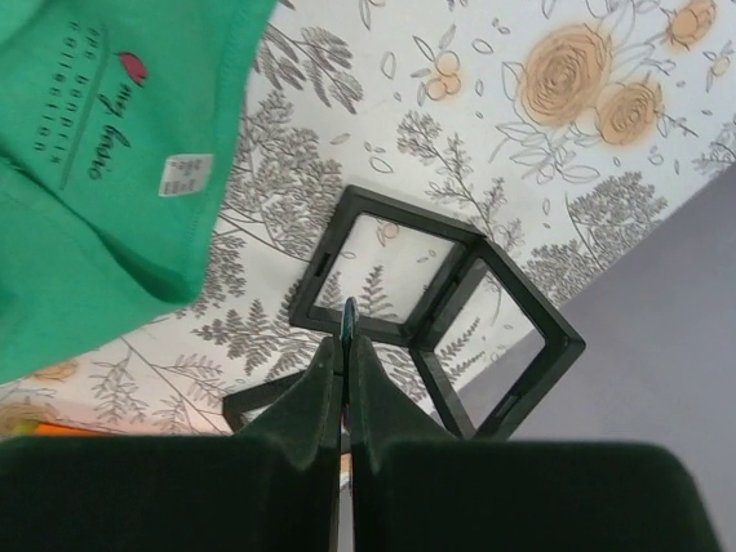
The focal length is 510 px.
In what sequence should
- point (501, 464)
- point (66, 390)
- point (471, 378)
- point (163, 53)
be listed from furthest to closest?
point (471, 378), point (66, 390), point (163, 53), point (501, 464)

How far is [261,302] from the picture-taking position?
229mm

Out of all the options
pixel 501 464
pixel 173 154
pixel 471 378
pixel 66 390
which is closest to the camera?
pixel 501 464

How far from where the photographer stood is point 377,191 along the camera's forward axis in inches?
8.33

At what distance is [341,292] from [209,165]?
89 millimetres

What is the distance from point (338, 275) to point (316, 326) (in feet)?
0.085

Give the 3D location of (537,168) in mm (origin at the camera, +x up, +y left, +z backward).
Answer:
(48, -75, -227)

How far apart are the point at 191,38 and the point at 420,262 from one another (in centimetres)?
13.6

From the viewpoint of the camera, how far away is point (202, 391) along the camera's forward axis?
9.88 inches

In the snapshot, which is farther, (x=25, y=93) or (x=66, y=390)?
(x=66, y=390)

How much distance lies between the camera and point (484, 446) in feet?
0.113

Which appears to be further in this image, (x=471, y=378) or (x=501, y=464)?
(x=471, y=378)

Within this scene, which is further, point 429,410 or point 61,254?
point 429,410

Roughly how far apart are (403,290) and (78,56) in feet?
0.531

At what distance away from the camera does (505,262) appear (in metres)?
0.210

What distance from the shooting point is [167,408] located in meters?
0.251

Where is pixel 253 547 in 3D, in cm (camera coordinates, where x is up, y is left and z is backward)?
(-1.8, 0.7, -3.3)

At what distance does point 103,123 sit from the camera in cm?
16.5

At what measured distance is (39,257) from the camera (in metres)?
0.180

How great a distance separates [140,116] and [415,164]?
0.105m

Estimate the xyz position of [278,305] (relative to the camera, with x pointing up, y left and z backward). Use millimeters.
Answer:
(-13, 41, -232)

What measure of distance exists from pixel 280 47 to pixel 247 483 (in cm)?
16.4

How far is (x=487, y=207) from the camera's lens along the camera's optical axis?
0.232 m
